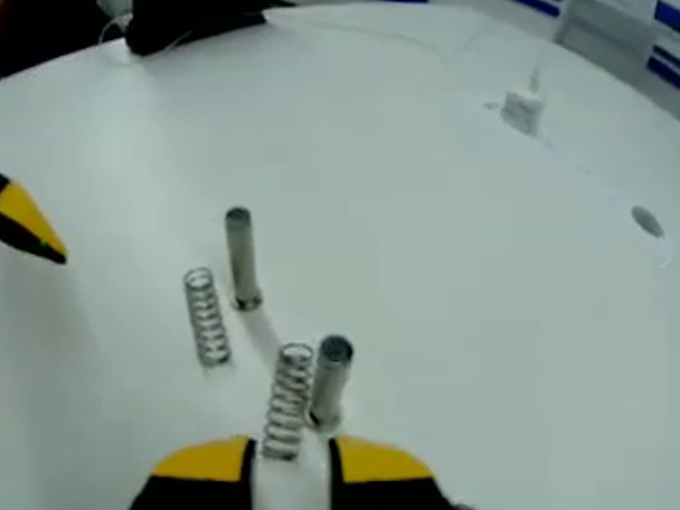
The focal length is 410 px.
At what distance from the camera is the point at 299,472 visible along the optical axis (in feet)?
0.487

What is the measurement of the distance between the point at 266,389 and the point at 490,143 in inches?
11.81

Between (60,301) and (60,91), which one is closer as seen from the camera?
(60,301)

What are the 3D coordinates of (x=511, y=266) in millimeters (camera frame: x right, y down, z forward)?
(110, 8, 243)

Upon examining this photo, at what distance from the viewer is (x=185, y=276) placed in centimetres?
20.0

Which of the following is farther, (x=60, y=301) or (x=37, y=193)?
(x=37, y=193)

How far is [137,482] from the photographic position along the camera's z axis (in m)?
0.133

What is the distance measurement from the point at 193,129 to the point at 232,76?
13.0 cm

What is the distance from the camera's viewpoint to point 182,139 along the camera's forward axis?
30.8 centimetres

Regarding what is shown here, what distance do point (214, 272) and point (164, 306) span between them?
3.5cm

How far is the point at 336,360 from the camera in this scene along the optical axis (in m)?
0.123

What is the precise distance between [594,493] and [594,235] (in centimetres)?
20.1

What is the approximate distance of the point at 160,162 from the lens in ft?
0.931

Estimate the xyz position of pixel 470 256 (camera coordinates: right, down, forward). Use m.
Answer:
(0.082, 0.001, 0.245)

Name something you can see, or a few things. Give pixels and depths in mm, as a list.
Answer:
- spring [205, 318]: 192 mm

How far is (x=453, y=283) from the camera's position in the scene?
0.750 ft

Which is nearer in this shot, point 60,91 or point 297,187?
point 297,187

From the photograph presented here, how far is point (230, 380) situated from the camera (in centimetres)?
17.4
